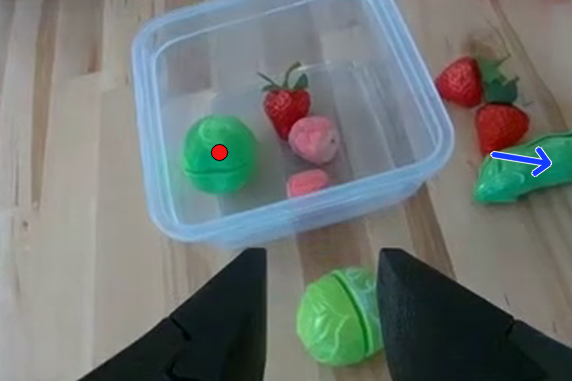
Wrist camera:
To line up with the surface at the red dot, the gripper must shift left.
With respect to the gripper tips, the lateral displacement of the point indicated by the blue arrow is 14.5cm to the right.
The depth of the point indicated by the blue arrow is 32.2cm.
